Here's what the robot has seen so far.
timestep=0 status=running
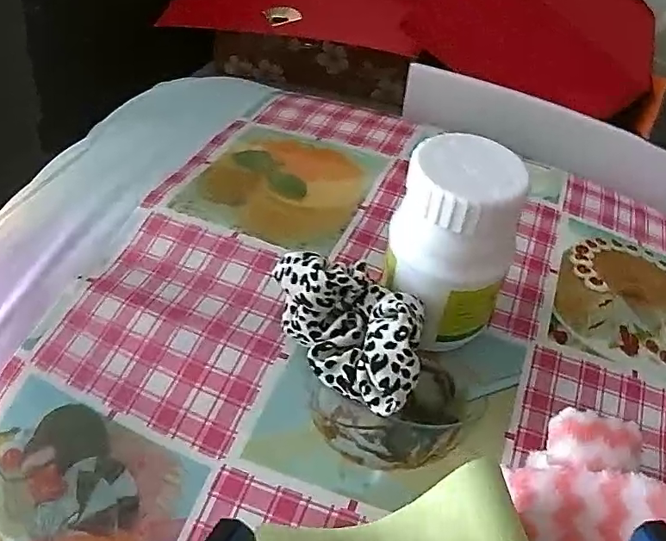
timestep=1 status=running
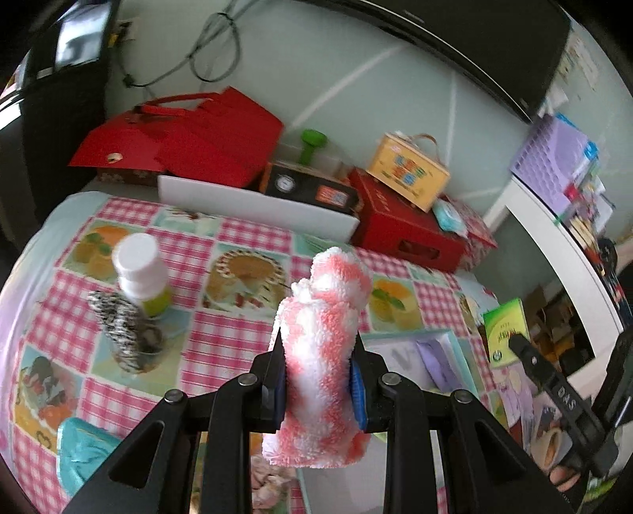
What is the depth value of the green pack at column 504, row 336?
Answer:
0.183 m
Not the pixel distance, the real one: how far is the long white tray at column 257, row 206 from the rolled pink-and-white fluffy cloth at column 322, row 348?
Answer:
0.386 m
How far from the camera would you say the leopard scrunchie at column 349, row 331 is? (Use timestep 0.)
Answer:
0.240 m
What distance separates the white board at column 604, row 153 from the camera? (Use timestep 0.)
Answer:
0.400 m
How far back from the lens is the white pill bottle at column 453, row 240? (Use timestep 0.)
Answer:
0.208 m
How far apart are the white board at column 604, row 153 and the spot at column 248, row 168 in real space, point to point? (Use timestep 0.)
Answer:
0.286 m
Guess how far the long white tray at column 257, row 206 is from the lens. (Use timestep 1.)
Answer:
0.427 m
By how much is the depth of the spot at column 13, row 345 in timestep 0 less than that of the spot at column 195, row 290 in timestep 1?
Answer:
0.039 m
